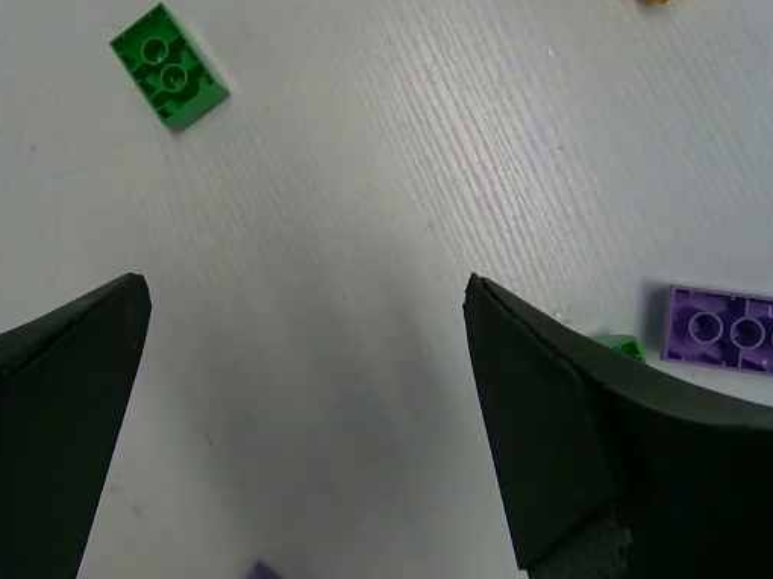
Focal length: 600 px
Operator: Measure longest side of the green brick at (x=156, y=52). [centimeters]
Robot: 5.1 cm.
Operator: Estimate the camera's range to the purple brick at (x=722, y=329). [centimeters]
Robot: 23.6 cm.
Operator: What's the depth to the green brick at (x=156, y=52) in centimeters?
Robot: 28.0 cm.
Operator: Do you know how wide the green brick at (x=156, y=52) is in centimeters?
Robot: 3.2 cm.
